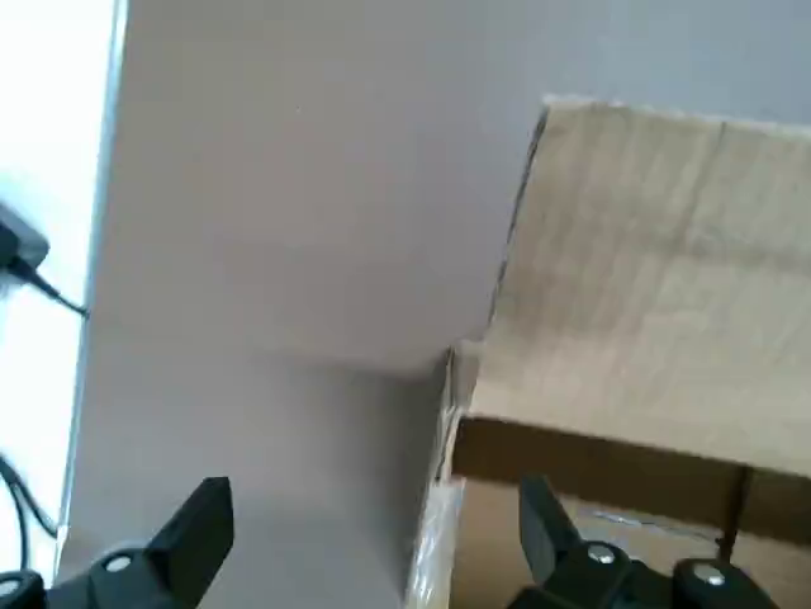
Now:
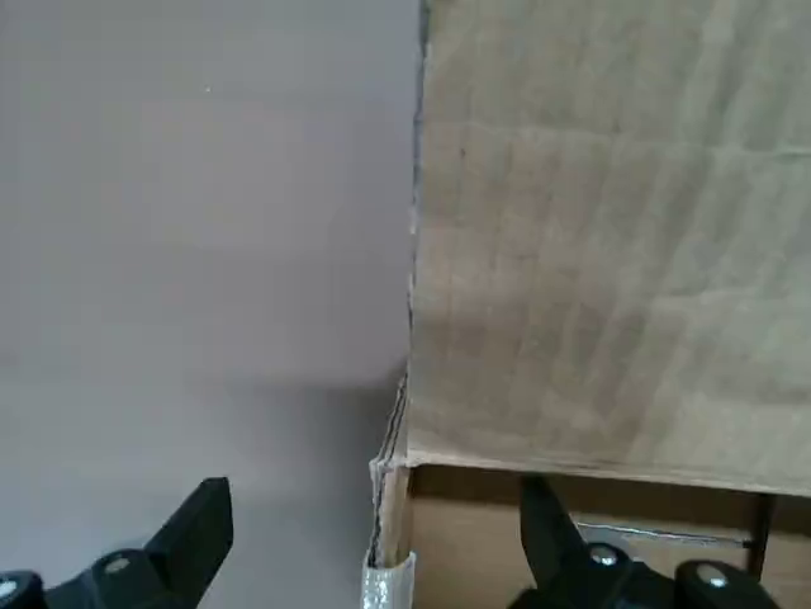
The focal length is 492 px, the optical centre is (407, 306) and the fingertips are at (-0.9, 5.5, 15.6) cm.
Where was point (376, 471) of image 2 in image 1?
[446, 418]
